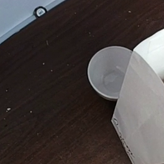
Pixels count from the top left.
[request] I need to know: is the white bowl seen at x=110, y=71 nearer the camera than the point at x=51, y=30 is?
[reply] yep
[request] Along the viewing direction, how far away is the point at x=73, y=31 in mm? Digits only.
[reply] 536
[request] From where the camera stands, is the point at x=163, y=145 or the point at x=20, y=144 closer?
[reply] point at x=163, y=145
